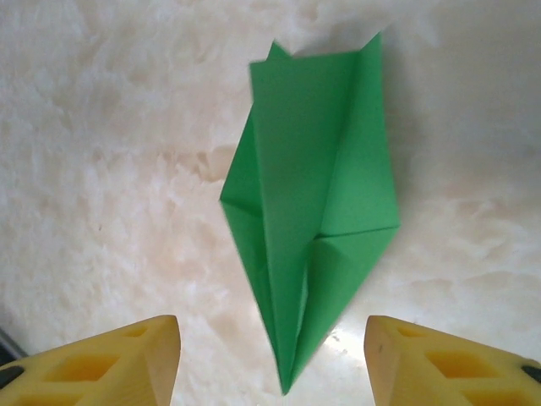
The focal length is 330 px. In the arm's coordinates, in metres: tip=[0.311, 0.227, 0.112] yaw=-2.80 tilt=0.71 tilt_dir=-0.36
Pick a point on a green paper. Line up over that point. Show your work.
Green paper: pixel (308, 200)
Spot straight below the gripper: (368, 272)
Error right in the image ≈ -0.027 m
Error up in the image ≈ 0.036 m
Image right, in the arm's axes = (cos(yaw), sin(yaw)) = (cos(-2.80), sin(-2.80)) = (-0.942, -0.335)
Image up, in the arm's axes = (-sin(yaw), cos(yaw)) = (0.335, -0.942)
Move = error right × image right + error up × image up = -0.027 × (-0.942, -0.335) + 0.036 × (0.335, -0.942) = (0.037, -0.025) m
Goal = tip + move = (0.311, 0.227) + (0.037, -0.025) = (0.348, 0.202) m
Distance to move = √(0.037² + (-0.025)²) = 0.045 m
Lined up before moving (within 0.02 m)? 0.045 ≥ 0.02, so no
